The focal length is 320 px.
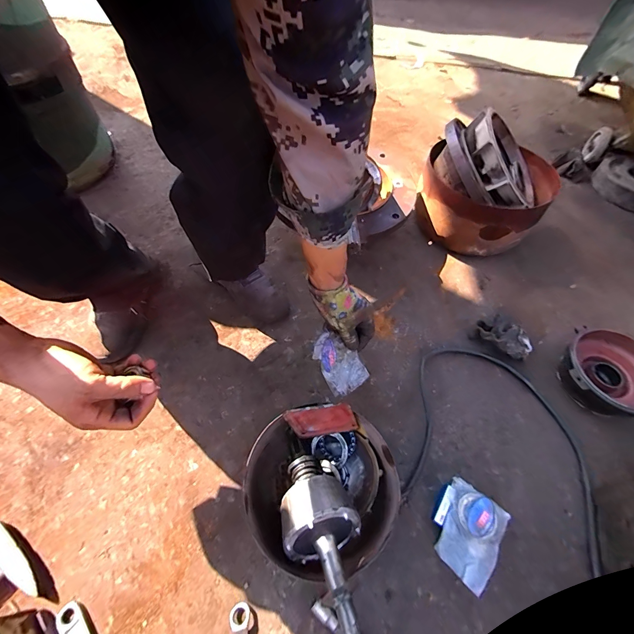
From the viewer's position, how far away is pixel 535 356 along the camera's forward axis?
687 mm

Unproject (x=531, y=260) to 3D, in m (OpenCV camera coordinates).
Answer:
(0.588, -0.156, 0.867)

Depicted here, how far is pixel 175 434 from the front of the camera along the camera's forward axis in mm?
571

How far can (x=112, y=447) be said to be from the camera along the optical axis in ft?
1.815

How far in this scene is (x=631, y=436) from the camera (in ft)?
1.909

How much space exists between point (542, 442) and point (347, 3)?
706 mm

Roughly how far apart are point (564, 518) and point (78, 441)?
830mm

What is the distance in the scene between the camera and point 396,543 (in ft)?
1.603

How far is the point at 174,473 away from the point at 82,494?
14.3 cm

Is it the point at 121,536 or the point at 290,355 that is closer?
the point at 121,536

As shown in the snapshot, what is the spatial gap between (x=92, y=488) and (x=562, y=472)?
800 mm

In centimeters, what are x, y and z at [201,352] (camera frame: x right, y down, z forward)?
(-24.5, 7.4, 66.8)

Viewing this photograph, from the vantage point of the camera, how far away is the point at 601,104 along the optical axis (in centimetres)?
139.1

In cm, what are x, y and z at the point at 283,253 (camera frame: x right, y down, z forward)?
(-9.0, -16.8, 83.7)

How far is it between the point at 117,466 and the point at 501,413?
2.312ft

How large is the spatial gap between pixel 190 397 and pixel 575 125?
172.7cm

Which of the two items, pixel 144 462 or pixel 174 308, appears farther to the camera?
pixel 174 308

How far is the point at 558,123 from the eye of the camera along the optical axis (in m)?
1.305

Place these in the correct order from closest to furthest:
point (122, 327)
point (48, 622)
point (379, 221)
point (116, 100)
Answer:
point (48, 622) → point (122, 327) → point (379, 221) → point (116, 100)

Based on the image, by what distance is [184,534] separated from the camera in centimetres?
49.1

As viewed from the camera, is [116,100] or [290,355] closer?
[290,355]

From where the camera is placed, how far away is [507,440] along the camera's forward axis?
23.06 inches

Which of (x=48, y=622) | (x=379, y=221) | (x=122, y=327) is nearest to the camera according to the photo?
(x=48, y=622)
